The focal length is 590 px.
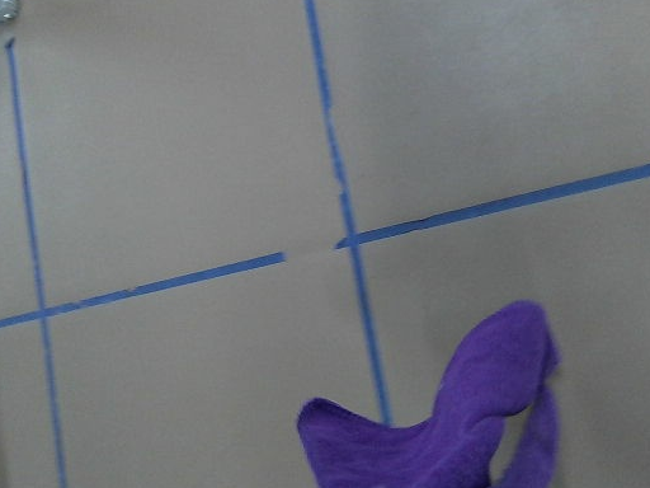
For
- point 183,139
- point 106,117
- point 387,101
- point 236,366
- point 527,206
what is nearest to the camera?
point 527,206

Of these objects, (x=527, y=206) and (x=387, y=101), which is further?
(x=387, y=101)

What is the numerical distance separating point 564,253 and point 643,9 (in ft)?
0.658

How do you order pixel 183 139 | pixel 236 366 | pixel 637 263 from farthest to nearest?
pixel 183 139
pixel 236 366
pixel 637 263

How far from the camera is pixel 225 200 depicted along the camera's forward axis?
0.603 m

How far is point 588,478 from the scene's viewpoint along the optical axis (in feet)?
1.479

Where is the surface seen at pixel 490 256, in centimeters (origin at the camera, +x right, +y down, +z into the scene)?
(14.0, 1.0, 49.6)

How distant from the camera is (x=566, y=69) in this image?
1.597ft

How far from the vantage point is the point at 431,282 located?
513 mm

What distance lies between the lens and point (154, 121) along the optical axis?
0.647 m

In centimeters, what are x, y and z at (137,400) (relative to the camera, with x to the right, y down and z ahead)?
(-20.1, 16.8, 62.2)

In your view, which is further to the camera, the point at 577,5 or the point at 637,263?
the point at 577,5

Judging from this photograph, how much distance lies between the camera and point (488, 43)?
51.4cm

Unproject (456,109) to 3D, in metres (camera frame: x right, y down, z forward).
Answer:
(0.115, -0.117, 0.519)

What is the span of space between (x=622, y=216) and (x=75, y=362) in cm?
57.4

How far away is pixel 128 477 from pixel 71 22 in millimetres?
530

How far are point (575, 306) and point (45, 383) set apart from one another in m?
0.575

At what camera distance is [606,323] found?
0.457 metres

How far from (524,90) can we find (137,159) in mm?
406

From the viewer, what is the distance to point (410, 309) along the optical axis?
51.8cm

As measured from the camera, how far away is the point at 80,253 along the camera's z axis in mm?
671

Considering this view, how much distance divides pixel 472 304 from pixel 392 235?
0.093 metres

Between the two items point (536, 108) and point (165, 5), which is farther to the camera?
point (165, 5)
